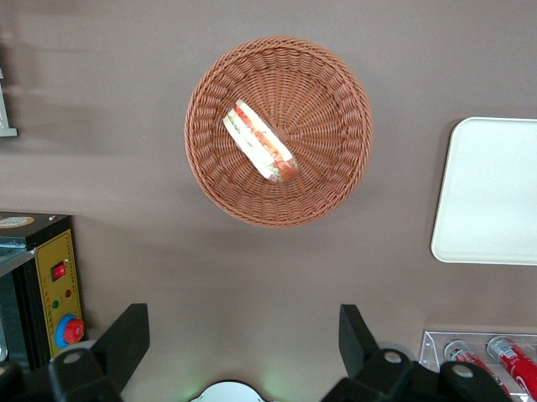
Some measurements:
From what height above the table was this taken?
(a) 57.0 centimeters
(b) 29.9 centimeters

(a) 57.0 centimeters

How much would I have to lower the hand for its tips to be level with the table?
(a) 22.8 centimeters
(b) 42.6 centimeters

(b) 42.6 centimeters

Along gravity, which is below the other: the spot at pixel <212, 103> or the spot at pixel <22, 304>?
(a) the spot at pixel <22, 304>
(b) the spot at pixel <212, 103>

(b) the spot at pixel <212, 103>

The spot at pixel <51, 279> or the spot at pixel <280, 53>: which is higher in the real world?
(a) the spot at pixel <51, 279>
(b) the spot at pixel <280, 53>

(a) the spot at pixel <51, 279>

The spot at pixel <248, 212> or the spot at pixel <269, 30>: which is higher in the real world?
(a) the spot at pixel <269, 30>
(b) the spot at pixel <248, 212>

(b) the spot at pixel <248, 212>

